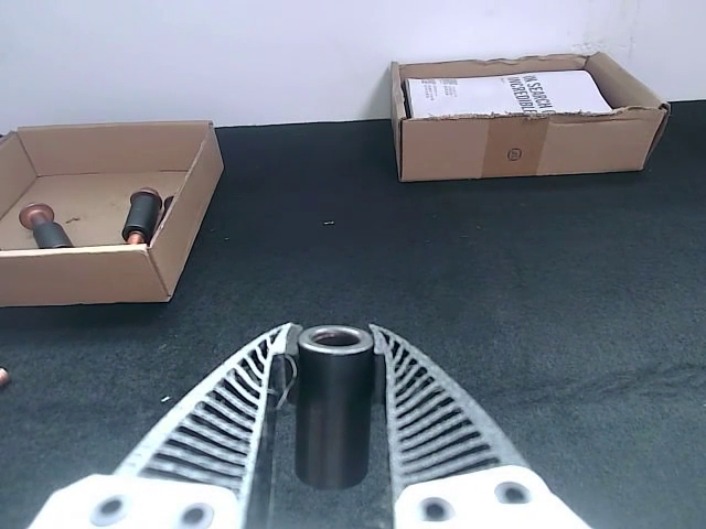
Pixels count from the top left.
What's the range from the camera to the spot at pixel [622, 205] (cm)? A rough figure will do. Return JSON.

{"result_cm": 35}

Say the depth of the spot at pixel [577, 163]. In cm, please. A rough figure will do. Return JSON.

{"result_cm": 38}

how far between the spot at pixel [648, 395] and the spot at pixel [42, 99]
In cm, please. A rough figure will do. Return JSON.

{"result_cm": 51}

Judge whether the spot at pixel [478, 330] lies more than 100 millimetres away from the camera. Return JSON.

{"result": true}

